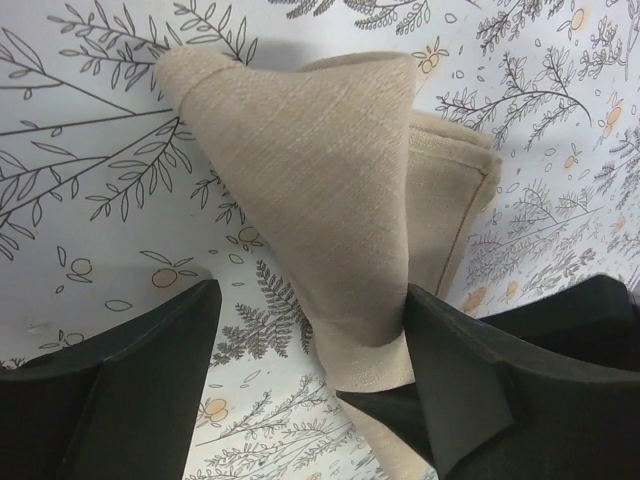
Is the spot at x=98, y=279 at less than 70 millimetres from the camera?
no
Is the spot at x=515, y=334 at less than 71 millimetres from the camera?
no
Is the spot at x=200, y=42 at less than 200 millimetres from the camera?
yes
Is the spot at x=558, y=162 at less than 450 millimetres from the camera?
yes
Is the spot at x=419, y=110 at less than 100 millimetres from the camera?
no
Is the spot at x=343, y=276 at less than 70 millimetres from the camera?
no
